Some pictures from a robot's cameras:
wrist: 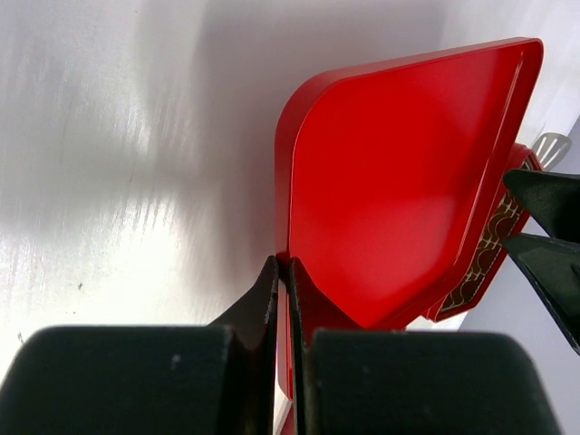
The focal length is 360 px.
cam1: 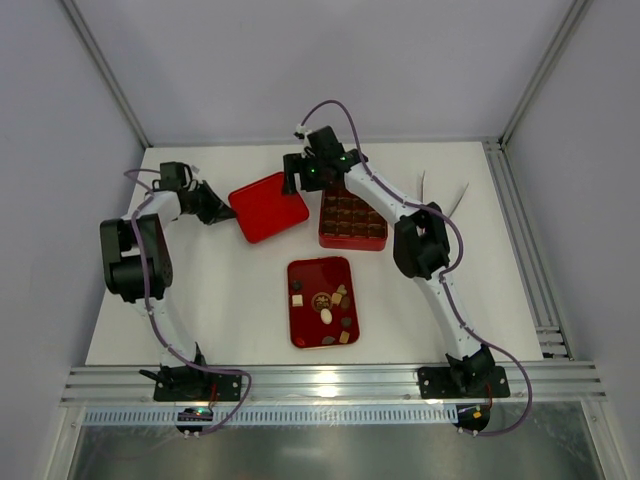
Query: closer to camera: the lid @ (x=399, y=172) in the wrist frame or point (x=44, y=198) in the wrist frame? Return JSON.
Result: {"answer": "point (x=44, y=198) in the wrist frame"}
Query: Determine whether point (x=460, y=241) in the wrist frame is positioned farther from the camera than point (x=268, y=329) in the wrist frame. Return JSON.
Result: {"answer": true}
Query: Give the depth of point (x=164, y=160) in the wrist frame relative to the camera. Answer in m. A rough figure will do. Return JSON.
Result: {"answer_m": 0.15}
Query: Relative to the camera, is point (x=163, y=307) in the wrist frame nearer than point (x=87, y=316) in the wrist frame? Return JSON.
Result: {"answer": false}
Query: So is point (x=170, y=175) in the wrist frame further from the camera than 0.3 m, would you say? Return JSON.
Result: {"answer": false}
